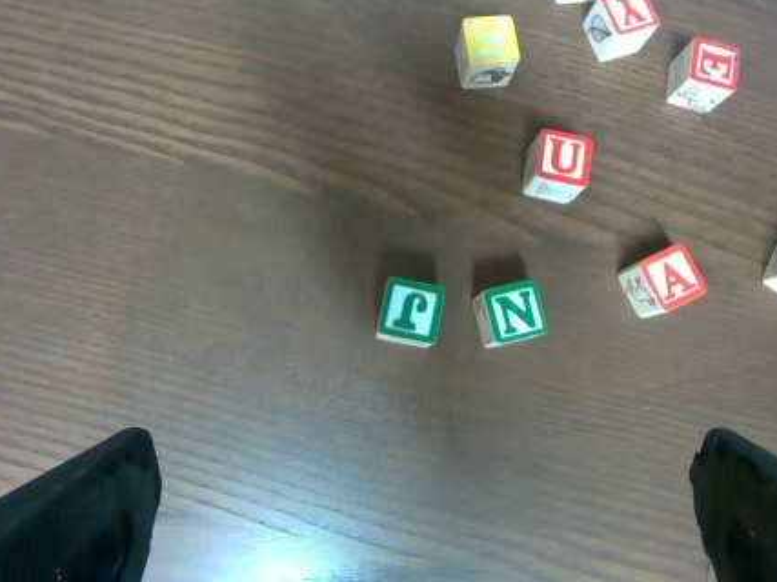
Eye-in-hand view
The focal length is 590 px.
The yellow-topped cube at (486, 51) has a width of 0.036 m.
The real width of the block at (661, 282) is roughly 0.040 m.
